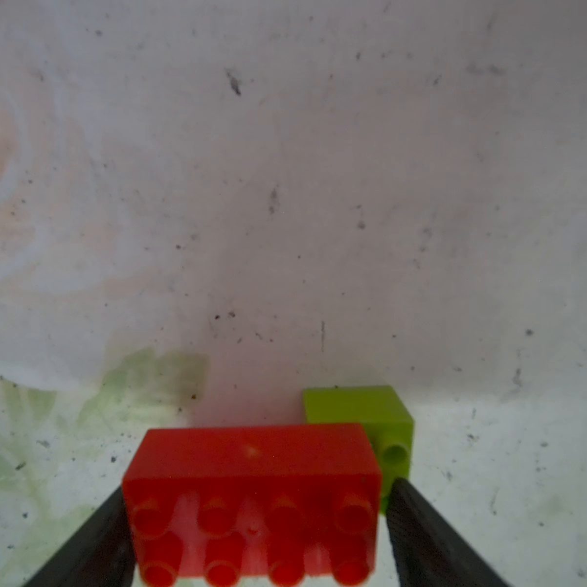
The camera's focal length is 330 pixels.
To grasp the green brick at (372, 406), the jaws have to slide right.
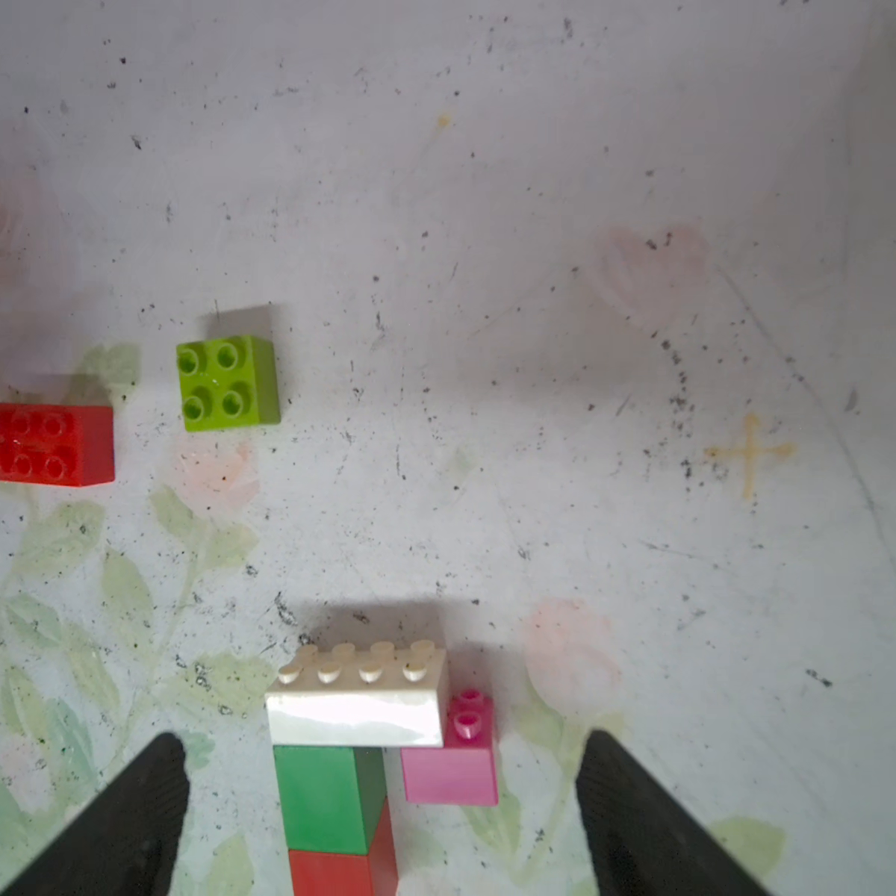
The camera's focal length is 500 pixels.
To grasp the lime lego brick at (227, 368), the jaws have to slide left.
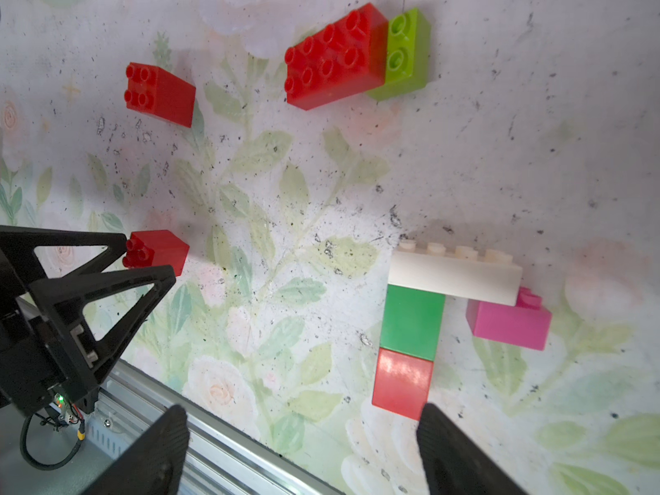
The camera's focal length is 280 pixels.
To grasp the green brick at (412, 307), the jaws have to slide right.
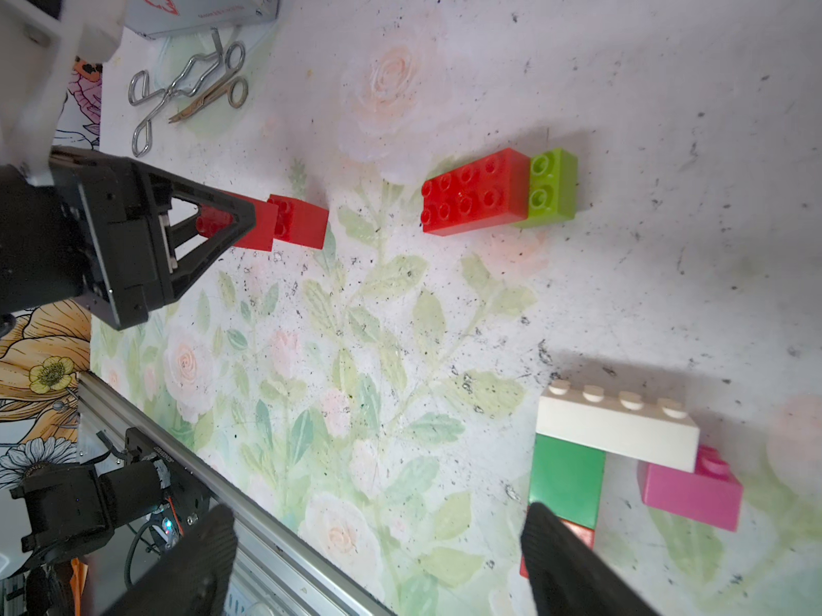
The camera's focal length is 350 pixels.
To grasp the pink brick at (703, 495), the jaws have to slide right.
